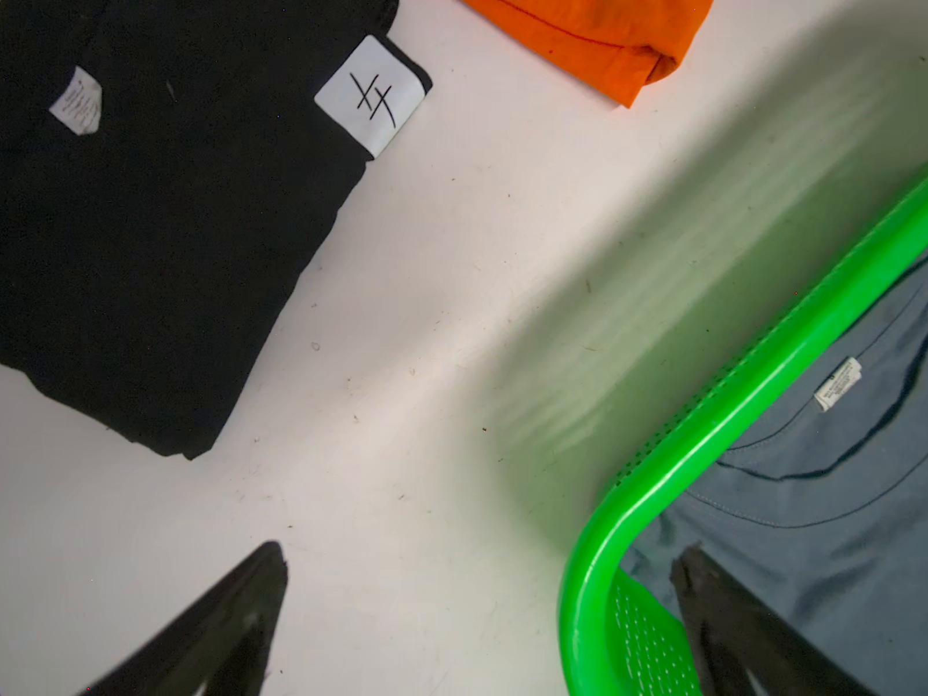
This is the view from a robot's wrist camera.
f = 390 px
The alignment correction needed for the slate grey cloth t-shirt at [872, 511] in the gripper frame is 21 cm to the right and 9 cm down.
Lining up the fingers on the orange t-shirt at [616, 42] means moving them 7 cm to the right and 13 cm up.
